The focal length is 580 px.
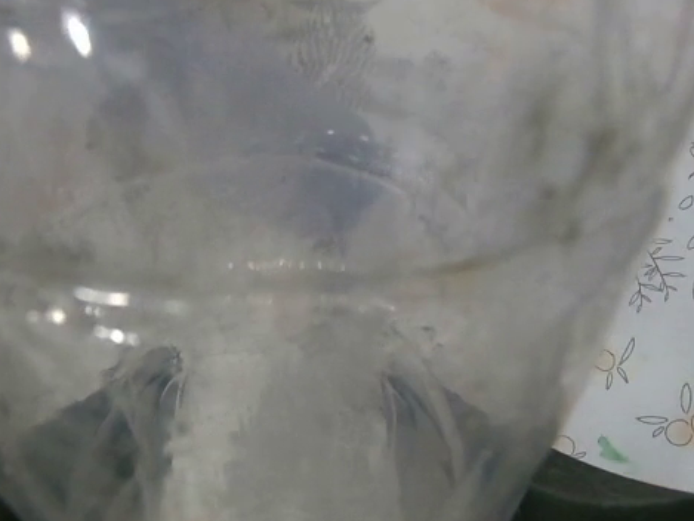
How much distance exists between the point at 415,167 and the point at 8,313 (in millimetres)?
230

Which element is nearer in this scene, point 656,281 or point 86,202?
point 656,281

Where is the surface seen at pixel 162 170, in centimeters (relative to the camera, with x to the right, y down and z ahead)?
(-10.3, -5.0, 31.8)

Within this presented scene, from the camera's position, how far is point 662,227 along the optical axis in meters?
0.24

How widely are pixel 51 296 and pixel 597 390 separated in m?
0.27

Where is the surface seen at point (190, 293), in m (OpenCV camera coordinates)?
(-0.081, 0.017, 0.294)

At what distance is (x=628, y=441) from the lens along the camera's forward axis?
0.767 ft

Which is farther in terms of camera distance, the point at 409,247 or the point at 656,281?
the point at 409,247

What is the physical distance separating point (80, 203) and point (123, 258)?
0.04 metres

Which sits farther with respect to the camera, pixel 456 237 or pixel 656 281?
pixel 456 237

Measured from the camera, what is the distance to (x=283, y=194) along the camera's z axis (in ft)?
1.03

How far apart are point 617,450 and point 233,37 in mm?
286

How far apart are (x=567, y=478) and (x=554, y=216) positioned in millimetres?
232

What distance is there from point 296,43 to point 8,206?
0.19 m

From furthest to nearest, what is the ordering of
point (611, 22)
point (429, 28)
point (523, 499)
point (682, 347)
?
point (429, 28) > point (611, 22) > point (682, 347) > point (523, 499)

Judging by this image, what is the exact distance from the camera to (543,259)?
0.29 m

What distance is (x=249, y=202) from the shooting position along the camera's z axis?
31.4 cm

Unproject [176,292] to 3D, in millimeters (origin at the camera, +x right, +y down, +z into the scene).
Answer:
(-88, 16, 294)

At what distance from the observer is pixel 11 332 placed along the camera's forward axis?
29.0 cm

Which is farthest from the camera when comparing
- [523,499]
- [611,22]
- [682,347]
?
[611,22]

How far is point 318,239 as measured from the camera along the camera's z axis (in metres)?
0.31

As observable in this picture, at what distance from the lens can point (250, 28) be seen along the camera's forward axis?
1.107ft

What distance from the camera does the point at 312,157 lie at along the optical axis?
0.32 meters
